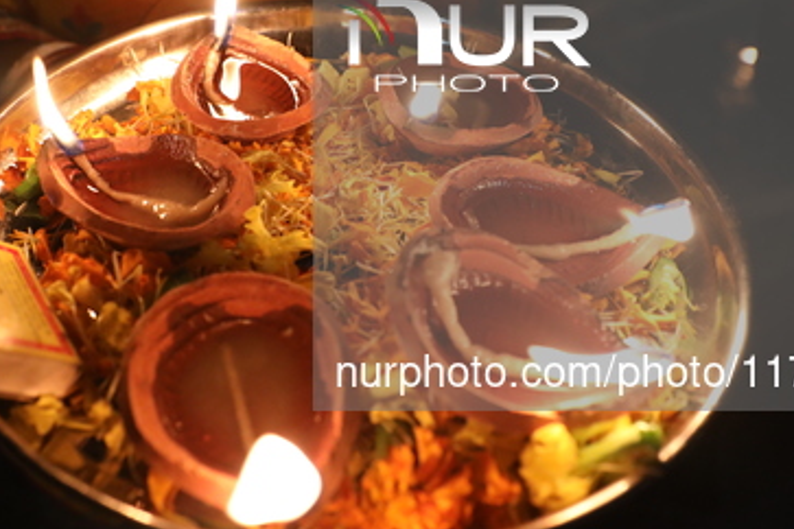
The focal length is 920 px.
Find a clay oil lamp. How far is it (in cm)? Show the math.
Position in the image: (558, 219)
Edges: (436, 186), (687, 239)
Size in the image = √((687 − 436)² + (239 − 186)²) = 257 px
Real size ≈ 8.0 cm
Depth = focal length × real size ÷ size in the image = 920 × 8.0 ÷ 257 = 28.6 cm
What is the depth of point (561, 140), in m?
0.323
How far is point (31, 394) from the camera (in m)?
0.244
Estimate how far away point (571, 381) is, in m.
0.245
